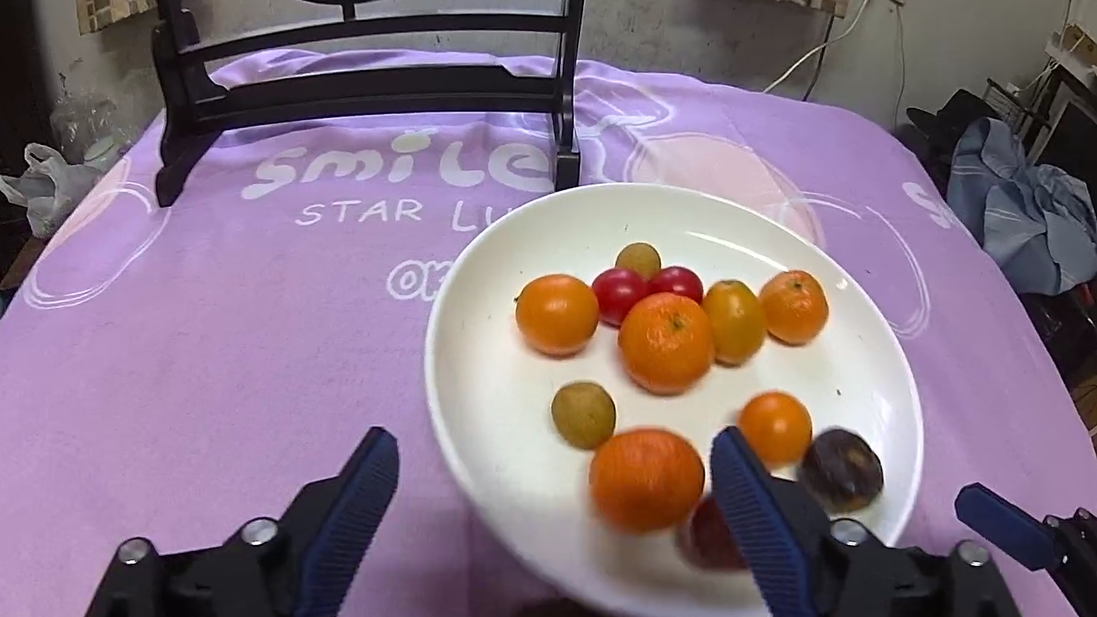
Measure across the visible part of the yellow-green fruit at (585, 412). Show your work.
Actual span ≈ 2.7 cm
Endpoints: (559, 434), (608, 393)
Apparent span = sqrt((608 - 559)^2 + (434 - 393)^2) = 64 px
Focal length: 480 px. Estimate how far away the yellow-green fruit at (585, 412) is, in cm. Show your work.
Distance = focal length * actual span / apparent span = 480 * 2.7 / 64 = 20.2 cm
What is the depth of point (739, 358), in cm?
23.1
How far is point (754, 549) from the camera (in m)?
0.083
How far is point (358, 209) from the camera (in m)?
0.294
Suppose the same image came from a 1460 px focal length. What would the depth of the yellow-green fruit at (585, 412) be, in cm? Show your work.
Distance = focal length * actual span / apparent span = 1460 * 2.7 / 64 = 61.6 cm
